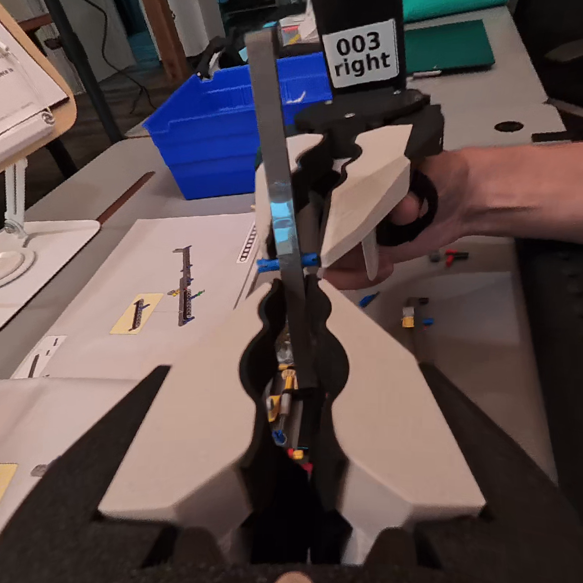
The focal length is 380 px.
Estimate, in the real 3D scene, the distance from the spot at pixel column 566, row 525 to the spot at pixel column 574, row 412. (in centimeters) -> 19.0 cm or so.
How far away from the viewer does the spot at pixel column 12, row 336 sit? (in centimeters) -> It's roughly 38.6 cm from the lens.
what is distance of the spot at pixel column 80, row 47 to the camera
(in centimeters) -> That's 72.1 cm.
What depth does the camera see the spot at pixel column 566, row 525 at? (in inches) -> 2.2 in, roughly.
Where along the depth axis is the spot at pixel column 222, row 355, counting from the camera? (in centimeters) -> That's 9.8 cm.
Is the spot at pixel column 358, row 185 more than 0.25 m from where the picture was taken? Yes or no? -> No.
